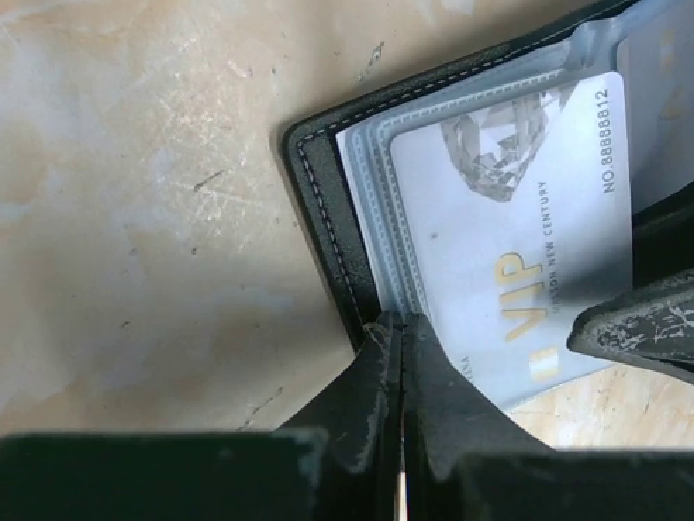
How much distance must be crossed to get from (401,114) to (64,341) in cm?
7.5

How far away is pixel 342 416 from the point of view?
0.086m

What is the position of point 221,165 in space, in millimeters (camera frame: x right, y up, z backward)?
(-24, 18, -120)

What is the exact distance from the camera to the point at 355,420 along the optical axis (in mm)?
84

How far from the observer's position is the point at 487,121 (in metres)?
0.124

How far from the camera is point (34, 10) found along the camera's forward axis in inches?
3.78

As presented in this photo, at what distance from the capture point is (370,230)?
13.2 centimetres

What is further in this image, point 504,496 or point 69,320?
point 69,320

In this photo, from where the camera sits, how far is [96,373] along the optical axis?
4.53 inches

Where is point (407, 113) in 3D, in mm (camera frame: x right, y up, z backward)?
(12, 30, -122)

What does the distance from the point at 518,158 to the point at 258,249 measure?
0.059 meters

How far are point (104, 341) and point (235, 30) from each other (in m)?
0.062

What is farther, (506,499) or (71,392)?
(71,392)

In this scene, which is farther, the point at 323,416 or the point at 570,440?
the point at 570,440

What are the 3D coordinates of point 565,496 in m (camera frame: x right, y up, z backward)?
(0.011, -0.012, -0.031)

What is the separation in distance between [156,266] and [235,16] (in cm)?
4.9

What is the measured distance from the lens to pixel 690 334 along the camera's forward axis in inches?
5.47

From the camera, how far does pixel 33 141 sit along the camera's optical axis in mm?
100

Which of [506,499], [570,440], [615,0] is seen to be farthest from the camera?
[570,440]

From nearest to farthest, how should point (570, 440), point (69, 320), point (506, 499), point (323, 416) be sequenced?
point (506, 499), point (323, 416), point (69, 320), point (570, 440)

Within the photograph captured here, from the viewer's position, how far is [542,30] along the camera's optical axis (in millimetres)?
131

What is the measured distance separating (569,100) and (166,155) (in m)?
0.082

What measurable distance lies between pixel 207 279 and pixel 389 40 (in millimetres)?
66
